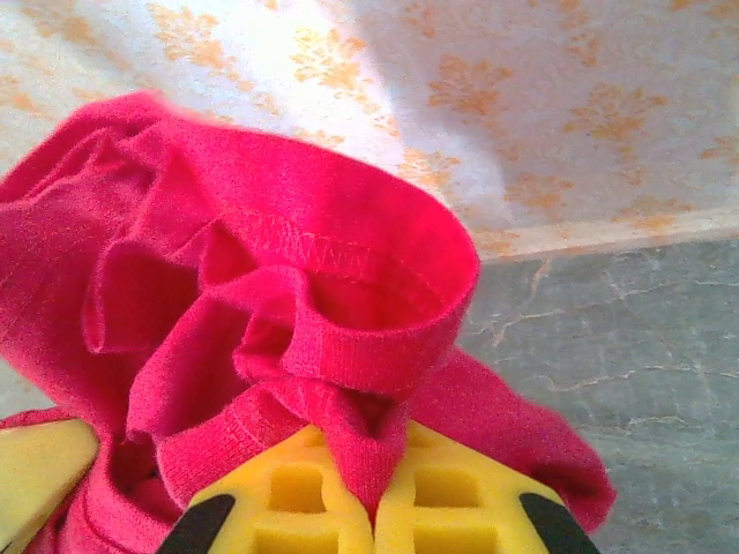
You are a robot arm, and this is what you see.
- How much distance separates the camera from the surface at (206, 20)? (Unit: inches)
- Looks like 11.2 inches.
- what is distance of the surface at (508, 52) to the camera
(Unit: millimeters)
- Depth: 261 millimeters.
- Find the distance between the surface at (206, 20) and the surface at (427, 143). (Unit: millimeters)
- It's about 172 millimeters.
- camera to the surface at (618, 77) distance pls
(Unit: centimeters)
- Roughly 26.2 centimeters from the viewpoint.
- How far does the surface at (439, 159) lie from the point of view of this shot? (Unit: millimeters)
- 362 millimeters.
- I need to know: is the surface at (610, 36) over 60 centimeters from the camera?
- No.
